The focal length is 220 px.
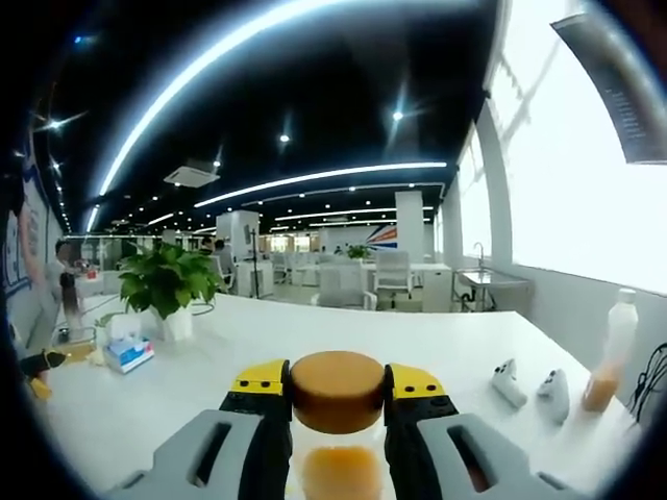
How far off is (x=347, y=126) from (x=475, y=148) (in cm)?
185.0

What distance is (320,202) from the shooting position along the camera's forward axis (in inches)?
188.90

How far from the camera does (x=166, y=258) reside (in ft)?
1.513

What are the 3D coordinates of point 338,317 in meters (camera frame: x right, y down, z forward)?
(-0.022, 0.237, 0.865)

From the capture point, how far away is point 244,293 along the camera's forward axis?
3.919 metres

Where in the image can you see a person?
[56, 270]

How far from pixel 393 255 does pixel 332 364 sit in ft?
9.483

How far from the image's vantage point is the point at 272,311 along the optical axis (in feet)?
3.085

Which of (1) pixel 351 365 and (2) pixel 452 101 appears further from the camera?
(2) pixel 452 101

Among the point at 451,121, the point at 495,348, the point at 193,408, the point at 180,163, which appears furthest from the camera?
the point at 180,163

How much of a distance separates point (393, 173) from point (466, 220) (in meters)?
1.831

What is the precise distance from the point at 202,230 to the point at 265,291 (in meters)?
2.585

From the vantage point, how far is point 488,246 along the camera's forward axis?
7.128 ft

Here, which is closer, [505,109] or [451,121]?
[505,109]

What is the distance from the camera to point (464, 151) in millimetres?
2961

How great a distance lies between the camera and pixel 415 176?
4.315m

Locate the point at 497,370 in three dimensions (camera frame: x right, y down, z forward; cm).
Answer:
(31.7, 23.1, 33.0)

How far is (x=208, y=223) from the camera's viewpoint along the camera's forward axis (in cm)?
499.5
